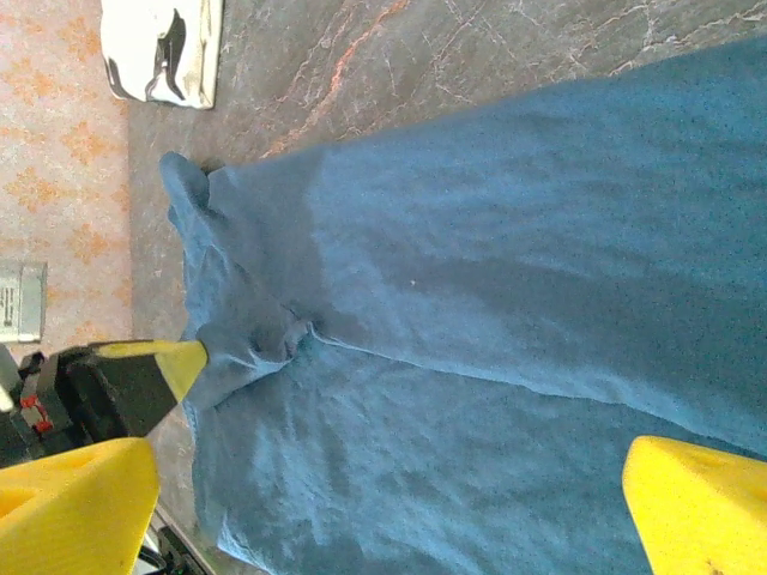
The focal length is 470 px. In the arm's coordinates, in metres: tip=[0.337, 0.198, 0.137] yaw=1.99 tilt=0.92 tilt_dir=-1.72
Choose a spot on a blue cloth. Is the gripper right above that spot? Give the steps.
Blue cloth: at (448, 310)
Where the gripper would land: (625, 376)
Error right in the image ≈ -0.083 m
Error up in the image ≈ 0.020 m
Image right, in the arm's axes = (cos(yaw), sin(yaw)) = (cos(1.99), sin(1.99)) = (-0.407, 0.913)
Image up, in the arm's axes = (-sin(yaw), cos(yaw)) = (-0.913, -0.407)
Move = error right * image right + error up * image up = -0.083 * (-0.407, 0.913) + 0.020 * (-0.913, -0.407) = (0.016, -0.084) m
Goal = tip + move = (0.337, 0.198) + (0.016, -0.084) = (0.353, 0.114) m
Distance to move = sqrt(0.016^2 + (-0.084)^2) = 0.086 m
Lined up (within 0.02 m)? 0.086 >= 0.02, so no
